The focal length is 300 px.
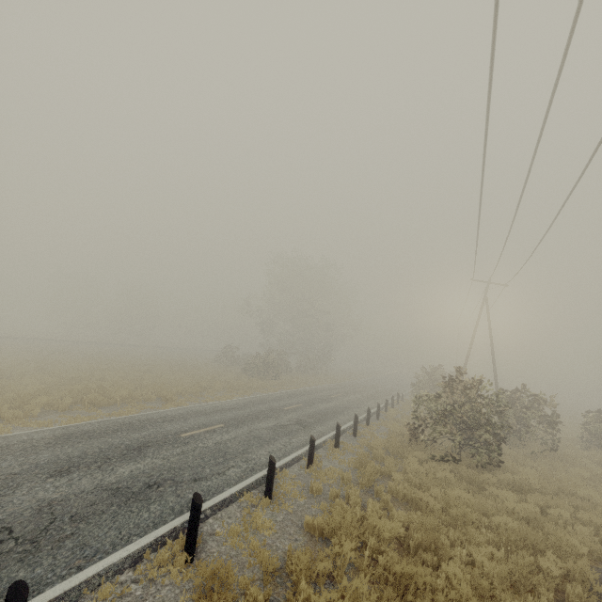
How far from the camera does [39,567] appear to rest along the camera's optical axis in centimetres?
449

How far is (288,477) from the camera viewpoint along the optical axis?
8.99m

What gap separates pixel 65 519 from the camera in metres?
5.56

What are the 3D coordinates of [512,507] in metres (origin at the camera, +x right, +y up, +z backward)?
(5.72, -5.59, -8.15)

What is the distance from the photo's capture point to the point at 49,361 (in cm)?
2411

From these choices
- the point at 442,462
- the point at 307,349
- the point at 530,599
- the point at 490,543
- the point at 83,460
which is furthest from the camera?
the point at 307,349

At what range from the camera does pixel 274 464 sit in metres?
7.59

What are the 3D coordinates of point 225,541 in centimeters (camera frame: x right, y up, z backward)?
(-148, -469, -587)

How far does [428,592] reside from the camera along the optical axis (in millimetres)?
4992

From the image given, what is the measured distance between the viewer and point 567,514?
8203 mm

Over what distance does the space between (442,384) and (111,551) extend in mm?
12087

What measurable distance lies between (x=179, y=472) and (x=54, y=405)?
8898 millimetres

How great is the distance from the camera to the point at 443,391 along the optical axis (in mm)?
13297

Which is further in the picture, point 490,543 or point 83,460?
point 83,460

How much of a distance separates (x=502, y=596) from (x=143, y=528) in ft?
21.0

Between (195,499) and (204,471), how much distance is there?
3.19m

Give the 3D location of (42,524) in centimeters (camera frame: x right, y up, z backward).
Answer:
(-459, -397, -535)

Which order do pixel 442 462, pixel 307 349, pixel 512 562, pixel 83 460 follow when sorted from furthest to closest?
pixel 307 349 → pixel 442 462 → pixel 83 460 → pixel 512 562

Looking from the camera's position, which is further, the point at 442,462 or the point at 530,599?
the point at 442,462

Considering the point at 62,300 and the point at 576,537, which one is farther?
the point at 62,300

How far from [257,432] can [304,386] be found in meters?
18.6

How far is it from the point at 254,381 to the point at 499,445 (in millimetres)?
19611
